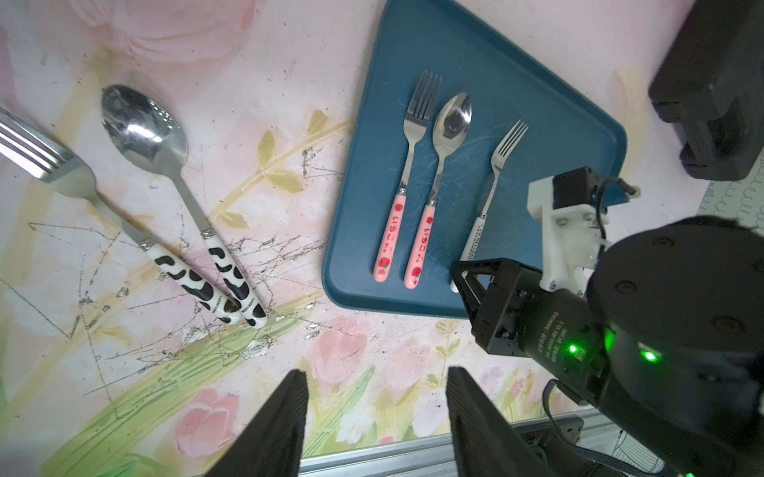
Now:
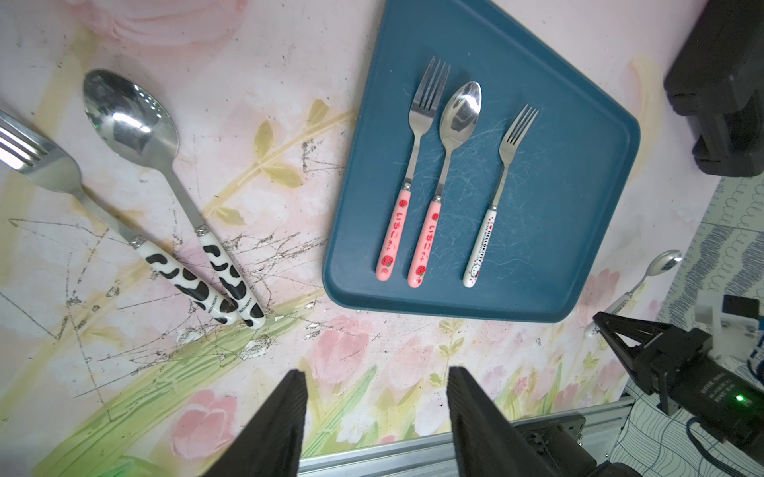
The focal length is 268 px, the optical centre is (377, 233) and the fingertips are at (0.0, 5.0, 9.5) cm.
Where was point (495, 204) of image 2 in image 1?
[484, 212]
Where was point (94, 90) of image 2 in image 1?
[111, 103]
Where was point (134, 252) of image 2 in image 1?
[143, 254]
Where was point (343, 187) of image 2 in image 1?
[342, 192]
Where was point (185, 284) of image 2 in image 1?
[191, 285]
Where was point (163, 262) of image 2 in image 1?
[171, 263]
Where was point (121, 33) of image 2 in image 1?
[135, 51]
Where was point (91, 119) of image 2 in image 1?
[107, 130]
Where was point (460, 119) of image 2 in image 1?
[452, 128]
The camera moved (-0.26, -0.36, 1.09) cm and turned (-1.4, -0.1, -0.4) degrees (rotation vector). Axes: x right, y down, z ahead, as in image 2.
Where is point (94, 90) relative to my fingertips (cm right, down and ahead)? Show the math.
Same point in image 1: (111, 103)
Lens distortion: small
Without the rotation = (111, 103) rotated by (1.4, 0.1, 0.4) degrees = (110, 93)
Disparity in x = 110 - 94 = 16 px
Pixels from centre = 110 - 377 = -267 px
Depth = (focal length * move right - pixels from centre * move ahead) / disparity = (268 * (-0.26) - (-267) * 1.09) / 16 = (-69.68 - (-291.03)) / 16 = 221.35 / 16 = 13.8 cm
Right of the camera: about -14.6 cm
Down from the camera: about -6.9 cm
Offset = (right, down, depth) - fingertips = (-14.6, -6.9, 13.8) - (0.0, 5.0, 9.5) = (-14.6, -11.9, 4.3) cm
If I closed now, would that point be between the fingertips? no
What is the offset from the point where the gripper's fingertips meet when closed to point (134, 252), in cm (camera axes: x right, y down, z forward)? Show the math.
Same point in image 1: (143, 254)
Lens distortion: small
Without the rotation = (143, 254) rotated by (1.4, 0.1, 0.4) degrees = (144, 246)
Disparity in x = 144 - 134 = 10 px
Pixels from centre = 144 - 377 = -233 px
Depth = (focal length * move right - pixels from centre * move ahead) / disparity = (268 * (-0.26) - (-233) * 1.09) / 10 = (-69.68 - (-253.97)) / 10 = 184.29 / 10 = 18.4 cm
Right of the camera = (x - centre x) * depth / focal length = (134 - 377) * 18.4 / 268 = -16.7 cm
Down from the camera = (y - centre y) * depth / focal length = (252 - 233) * 18.4 / 268 = 1.3 cm
Offset = (right, down, depth) - fingertips = (-16.7, 1.3, 18.4) - (0.0, 5.0, 9.5) = (-16.7, -3.7, 8.9) cm
If I closed now, would that point be between the fingertips? no
